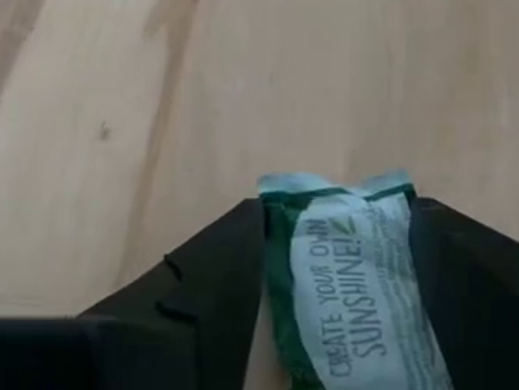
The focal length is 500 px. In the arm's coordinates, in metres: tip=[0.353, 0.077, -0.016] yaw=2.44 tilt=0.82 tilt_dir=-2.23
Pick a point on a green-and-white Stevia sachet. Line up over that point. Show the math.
Green-and-white Stevia sachet: at (350, 291)
Where the gripper would land: (338, 217)
Error right in the picture ≈ 0.002 m
Error up in the picture ≈ -0.017 m
Picture right, in the arm's axes = (cos(yaw), sin(yaw)) = (cos(2.44), sin(2.44)) = (-0.764, 0.645)
Picture up, in the arm's axes = (-sin(yaw), cos(yaw)) = (-0.645, -0.764)
Move = error right * picture right + error up * picture up = 0.002 * (-0.764, 0.645) + (-0.017) * (-0.645, -0.764) = (0.009, 0.014) m
Target = tip + move = (0.353, 0.077) + (0.009, 0.014) = (0.362, 0.091) m
Length of the move = sqrt(0.009^2 + 0.014^2) = 0.017 m
Lined up before the move (within 0.02 m)? 0.017 < 0.02, so yes
